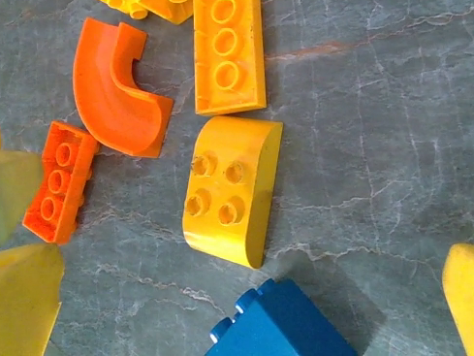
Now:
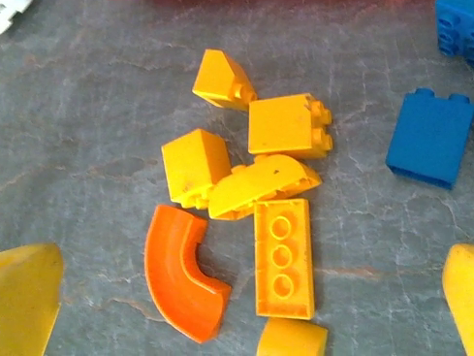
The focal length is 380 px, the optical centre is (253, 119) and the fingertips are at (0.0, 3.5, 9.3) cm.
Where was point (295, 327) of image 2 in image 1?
[241, 123]
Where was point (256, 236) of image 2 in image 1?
[195, 25]
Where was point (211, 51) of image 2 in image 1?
out of view
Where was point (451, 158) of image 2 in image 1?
out of view
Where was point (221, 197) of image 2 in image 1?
out of view
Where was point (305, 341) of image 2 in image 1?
[251, 134]
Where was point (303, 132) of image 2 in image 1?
out of view
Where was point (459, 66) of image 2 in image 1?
out of view
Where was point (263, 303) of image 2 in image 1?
[203, 99]
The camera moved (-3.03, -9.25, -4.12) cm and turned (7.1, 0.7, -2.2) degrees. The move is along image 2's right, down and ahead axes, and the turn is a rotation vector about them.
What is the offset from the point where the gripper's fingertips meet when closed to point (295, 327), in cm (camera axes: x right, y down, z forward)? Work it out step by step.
In image 1: (241, 123)
Lens distortion: small
With the camera's turn undone = (241, 123) rotated by (-7.1, -0.7, 2.2) degrees = (235, 170)
Disparity in y = 170 - 327 = -157 px
Pixels from centre = 170 - 119 = 51 px
Depth = (focal length * move down - pixels from centre * move ahead) / disparity = (380 * (-9.25) - 51 * (-4.12)) / (-157) = (-3515 - (-210.12)) / (-157) = -3304.88 / (-157) = 21.1 cm
Right of the camera = (x - centre x) * depth / focal length = (295 - 253) * 21.1 / 380 = 2.3 cm
Down from the camera = (y - centre y) * depth / focal length = (327 - 119) * 21.1 / 380 = 11.5 cm
From the fingertips = (right, down, depth) - fingertips = (2.3, 11.5, 21.1) - (0.0, 3.5, 9.3) = (2.3, 8.0, 11.8) cm
Is that point where the fingertips would close? no
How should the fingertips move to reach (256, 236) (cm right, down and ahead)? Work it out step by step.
In image 1: (195, 25)
Lens distortion: small
With the camera's turn undone = (195, 25) rotated by (-7.1, -0.7, 2.2) degrees = (194, 71)
Disparity in y = 71 - 236 = -165 px
Pixels from centre = 71 - 119 = -48 px
Depth = (focal length * move down - pixels from centre * move ahead) / disparity = (380 * (-9.25) - (-48) * (-4.12)) / (-165) = (-3515 - 197.76) / (-165) = -3712.76 / (-165) = 22.5 cm
Right of the camera = (x - centre x) * depth / focal length = (256 - 253) * 22.5 / 380 = 0.2 cm
Down from the camera = (y - centre y) * depth / focal length = (236 - 119) * 22.5 / 380 = 6.9 cm
From the fingertips = (right, down, depth) - fingertips = (0.2, 6.9, 22.5) - (0.0, 3.5, 9.3) = (0.2, 3.4, 13.2) cm
Is that point where the fingertips would close? no
